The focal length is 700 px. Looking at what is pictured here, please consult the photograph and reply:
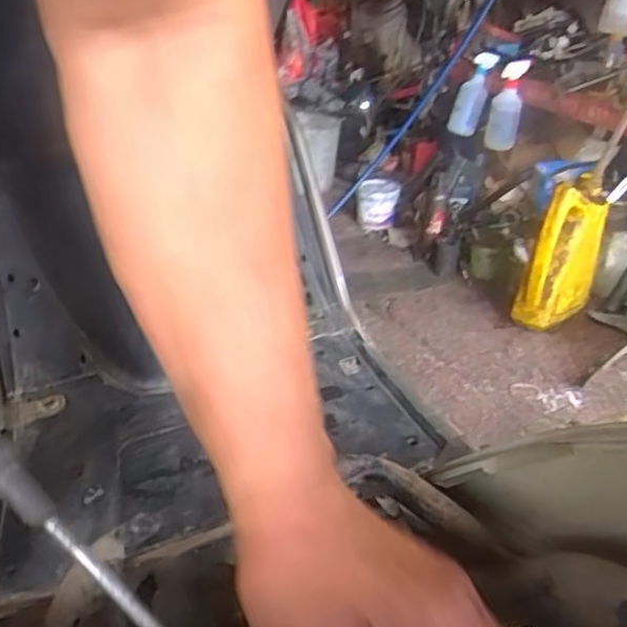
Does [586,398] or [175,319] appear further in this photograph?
[586,398]

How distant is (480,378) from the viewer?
129.7cm

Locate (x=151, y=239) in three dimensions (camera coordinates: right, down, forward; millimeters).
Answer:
(-65, -30, 275)

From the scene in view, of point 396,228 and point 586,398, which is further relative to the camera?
point 396,228

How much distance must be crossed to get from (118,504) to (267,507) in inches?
15.76

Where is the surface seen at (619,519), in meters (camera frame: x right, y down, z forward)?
(0.163, 0.110, 0.385)

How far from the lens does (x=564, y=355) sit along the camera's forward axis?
1416 millimetres

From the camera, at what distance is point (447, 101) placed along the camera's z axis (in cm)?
185.5

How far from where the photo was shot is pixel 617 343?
1407 millimetres

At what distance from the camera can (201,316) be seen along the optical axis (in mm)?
273

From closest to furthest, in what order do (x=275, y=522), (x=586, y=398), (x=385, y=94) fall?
(x=275, y=522)
(x=586, y=398)
(x=385, y=94)

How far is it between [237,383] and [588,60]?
159.7 cm

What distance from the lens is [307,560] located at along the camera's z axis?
24.9 centimetres

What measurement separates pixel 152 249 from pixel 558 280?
1.246 m

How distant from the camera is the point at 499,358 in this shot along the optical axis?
4.461 ft

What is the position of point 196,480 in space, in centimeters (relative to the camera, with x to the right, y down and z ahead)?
(-10.8, 15.3, 63.5)

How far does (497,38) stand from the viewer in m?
1.771

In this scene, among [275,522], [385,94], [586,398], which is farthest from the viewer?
[385,94]

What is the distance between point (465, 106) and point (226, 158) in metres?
1.622

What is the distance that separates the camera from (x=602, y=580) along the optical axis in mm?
322

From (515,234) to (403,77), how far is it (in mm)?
862

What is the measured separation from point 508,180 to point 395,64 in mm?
1007

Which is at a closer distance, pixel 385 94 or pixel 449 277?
pixel 449 277
